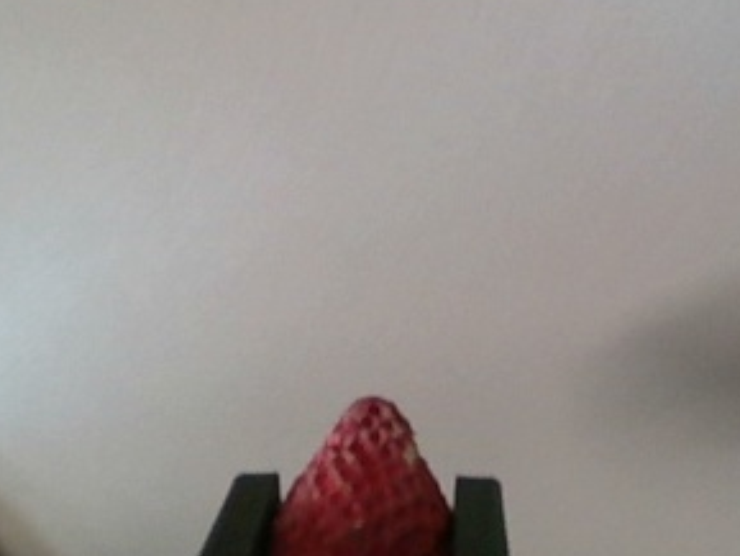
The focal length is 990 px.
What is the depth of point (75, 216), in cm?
32.7
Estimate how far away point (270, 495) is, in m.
0.151
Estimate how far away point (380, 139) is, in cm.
25.2
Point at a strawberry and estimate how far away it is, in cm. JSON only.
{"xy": [362, 534], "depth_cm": 13.4}
